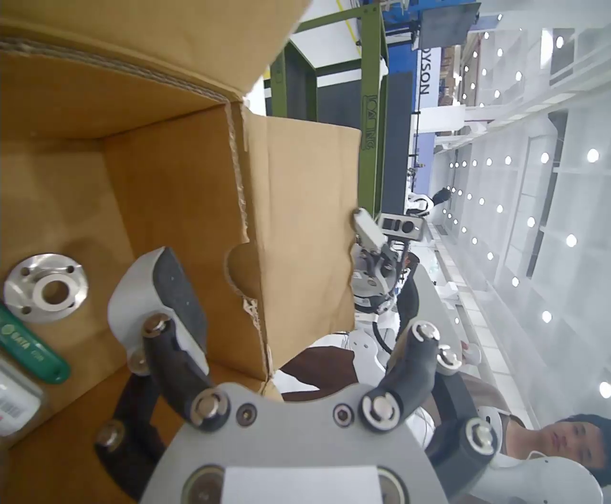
Now determine: the point at 89,413 or the point at 360,418, which is farther from the camera?
It's the point at 89,413.
I wonder if the point at 464,78 is further away from the camera than the point at 531,80.
Yep
The point at 383,267 vs the point at 512,58, which is nearer the lens?
Going with the point at 383,267.
Distance of the point at 450,244 from the lens?
Somewhere near 696 cm.
